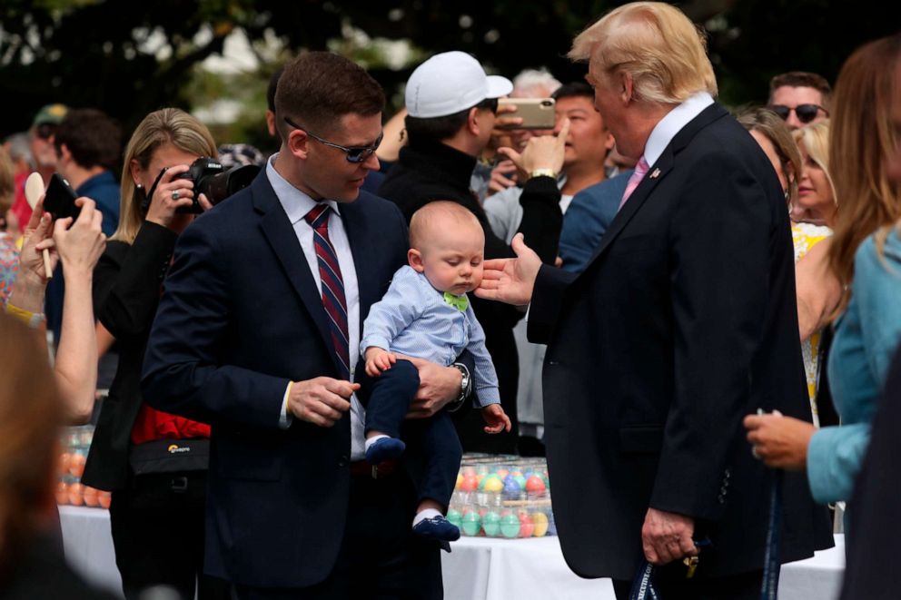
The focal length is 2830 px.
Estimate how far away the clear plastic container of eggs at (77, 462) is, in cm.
1040.6
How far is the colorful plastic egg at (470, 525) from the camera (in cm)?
933.6
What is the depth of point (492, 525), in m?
9.320
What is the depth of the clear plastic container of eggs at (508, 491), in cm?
932.0
